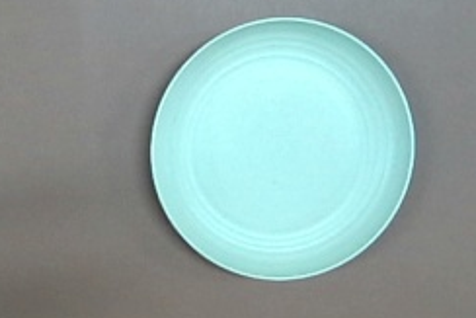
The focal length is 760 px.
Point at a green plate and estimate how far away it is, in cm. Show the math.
Location: (281, 139)
Endpoints: (151, 149), (414, 149)
Span in pixels = 414 - 151 = 263 px
Actual span ≈ 22.7 cm
Distance from the camera = focal length × actual span / span in pixels = 760 × 22.7 / 263 = 65.6 cm
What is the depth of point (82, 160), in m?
0.673
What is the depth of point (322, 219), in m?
0.672
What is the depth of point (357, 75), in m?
0.651
